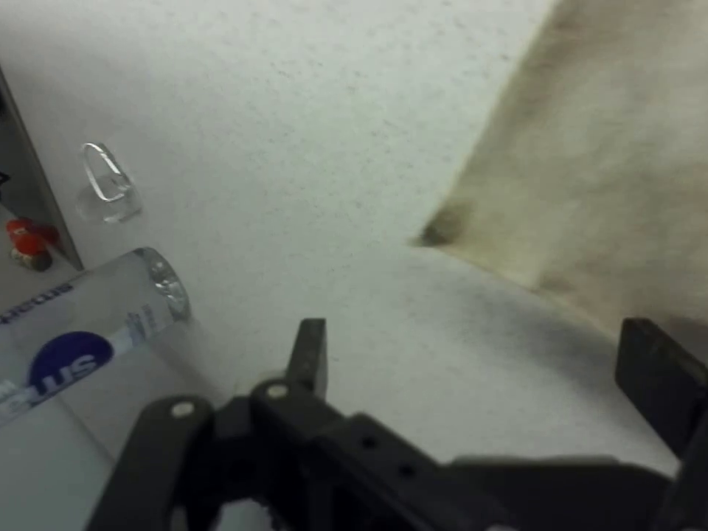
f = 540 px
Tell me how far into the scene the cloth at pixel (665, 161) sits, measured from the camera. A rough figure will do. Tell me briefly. About 0.15 m.
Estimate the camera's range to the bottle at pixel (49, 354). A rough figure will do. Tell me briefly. Roughly 0.40 m.
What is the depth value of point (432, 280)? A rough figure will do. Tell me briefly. Roughly 0.25 m.
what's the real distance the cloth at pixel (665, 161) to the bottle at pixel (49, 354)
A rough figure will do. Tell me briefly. The distance is about 0.41 m.
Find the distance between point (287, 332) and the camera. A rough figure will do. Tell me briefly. I'd estimate 0.38 m.
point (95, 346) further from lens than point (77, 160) Nope
